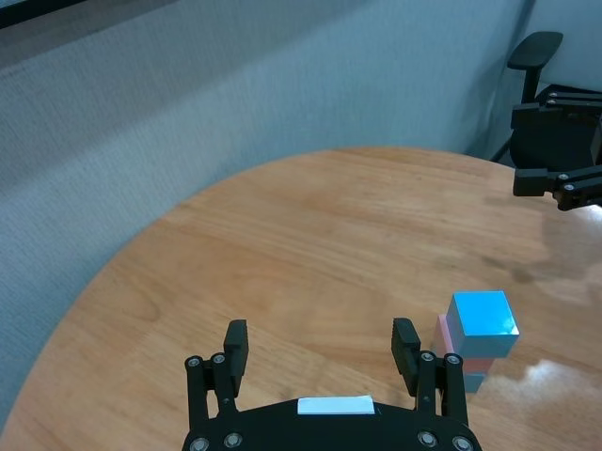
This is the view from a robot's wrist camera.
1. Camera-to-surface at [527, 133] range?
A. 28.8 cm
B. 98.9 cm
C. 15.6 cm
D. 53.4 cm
B
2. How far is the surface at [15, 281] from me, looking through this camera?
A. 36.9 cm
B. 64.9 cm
A
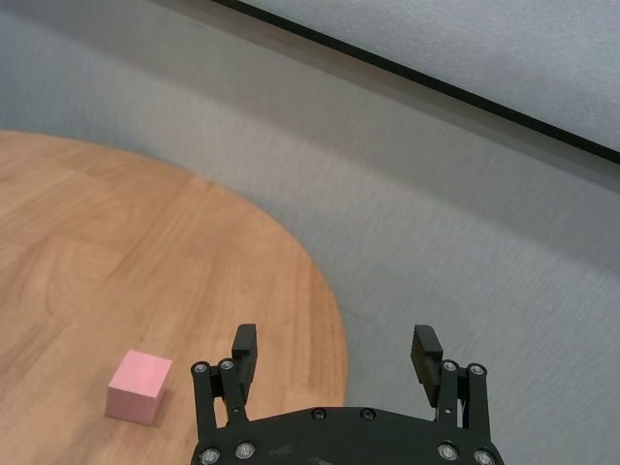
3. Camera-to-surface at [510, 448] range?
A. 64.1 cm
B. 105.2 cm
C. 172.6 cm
A
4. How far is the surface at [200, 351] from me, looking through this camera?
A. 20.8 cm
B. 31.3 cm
B
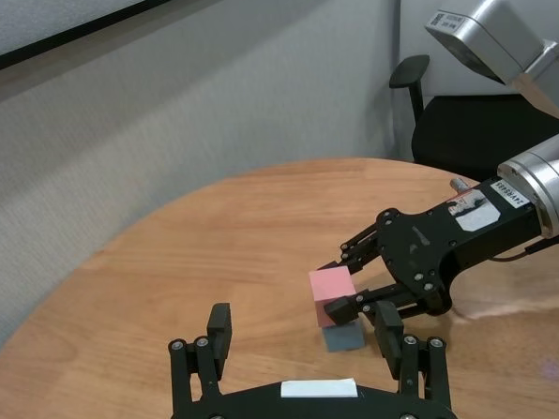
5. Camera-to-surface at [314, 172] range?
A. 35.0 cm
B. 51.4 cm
B
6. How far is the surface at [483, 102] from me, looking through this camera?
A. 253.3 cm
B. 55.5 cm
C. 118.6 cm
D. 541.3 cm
C
